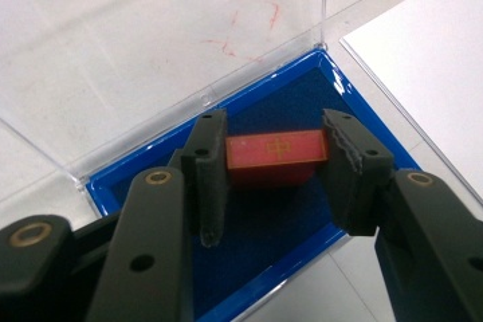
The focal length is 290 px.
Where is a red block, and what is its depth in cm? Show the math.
Position in the image: (274, 158)
Edges: (227, 163), (326, 156)
Size in the image = √((326 - 227)² + (163 - 156)²) = 99 px
Real size ≈ 3.3 cm
Distance = focal length · real size / size in the image = 290 · 3.3 / 99 = 9.7 cm
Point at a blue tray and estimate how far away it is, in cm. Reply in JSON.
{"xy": [279, 231], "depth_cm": 12.7}
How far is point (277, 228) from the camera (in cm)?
12.7
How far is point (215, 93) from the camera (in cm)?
15.9
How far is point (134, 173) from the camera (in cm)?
12.9
